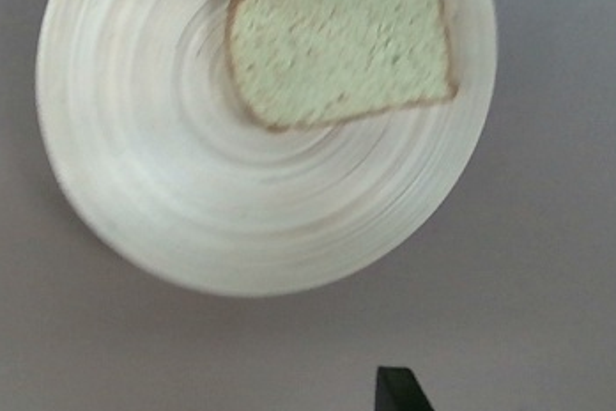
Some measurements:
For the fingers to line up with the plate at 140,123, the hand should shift 4.0 centimeters left.
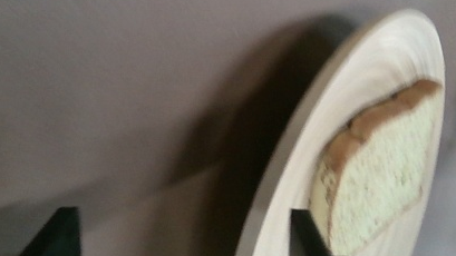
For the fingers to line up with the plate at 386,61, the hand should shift 12.1 centimeters right.
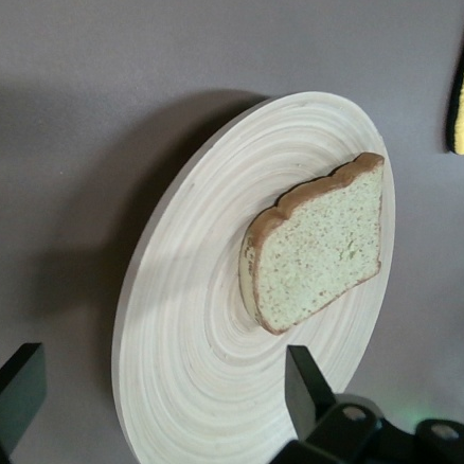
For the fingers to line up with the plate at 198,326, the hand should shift 1.6 centimeters right.
